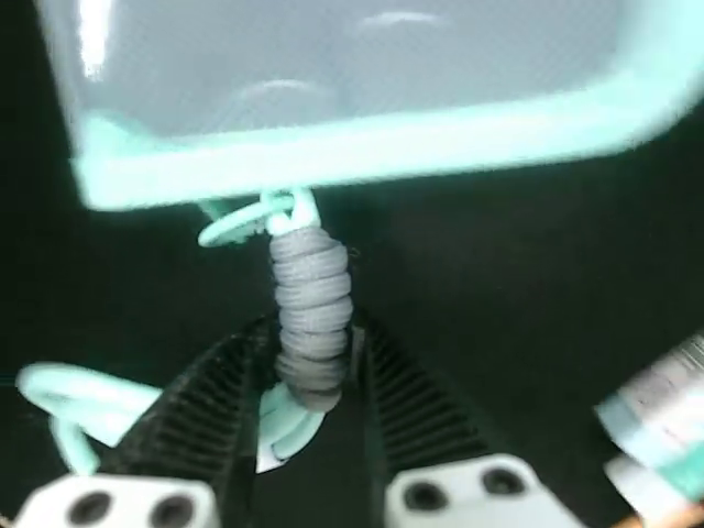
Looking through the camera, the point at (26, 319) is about 13.9 centimeters away.
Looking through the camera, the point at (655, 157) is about 12.7 centimeters away.
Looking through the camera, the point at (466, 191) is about 13.0 centimeters away.
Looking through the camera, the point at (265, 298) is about 13.9 centimeters away.
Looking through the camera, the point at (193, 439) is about 8.7 centimeters away.
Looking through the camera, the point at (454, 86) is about 11.8 centimeters away.
